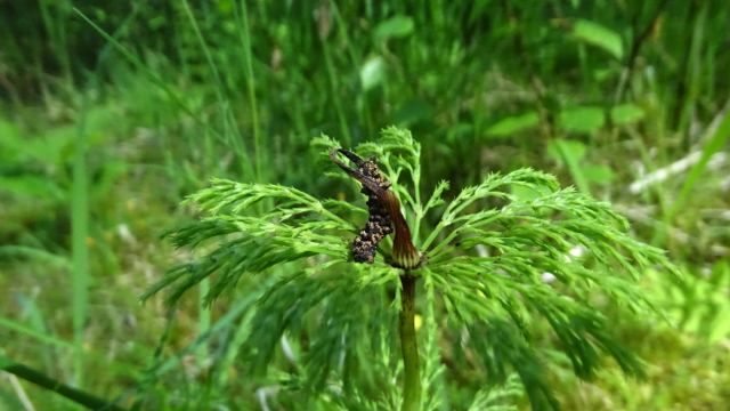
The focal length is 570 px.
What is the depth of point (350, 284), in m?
0.182
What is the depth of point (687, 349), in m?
0.346
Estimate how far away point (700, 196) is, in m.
0.428
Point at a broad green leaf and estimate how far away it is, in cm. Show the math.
Position in the image: (513, 125)
Edge pixels: (487, 134), (538, 118)
Span in pixels = sqrt((538 - 487)**2 + (134 - 118)**2) = 53 px
Actual span ~ 3.8 cm
Distance = focal length * actual span / span in pixels = 570 * 3.8 / 53 = 40.9 cm
